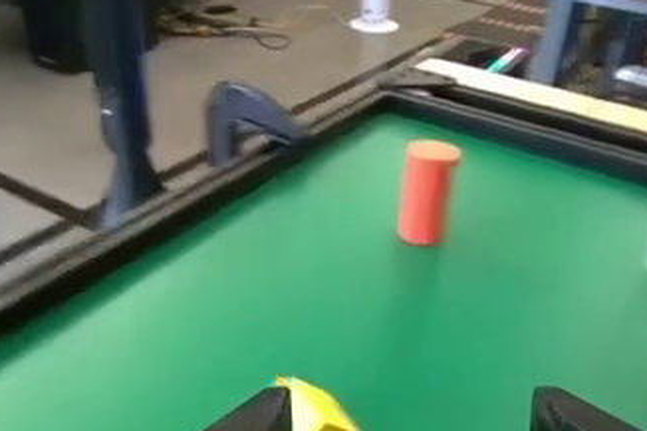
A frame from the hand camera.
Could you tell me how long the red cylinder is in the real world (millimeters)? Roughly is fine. 66 mm.
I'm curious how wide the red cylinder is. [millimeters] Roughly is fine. 30 mm.
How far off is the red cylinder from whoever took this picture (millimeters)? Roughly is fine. 391 mm.
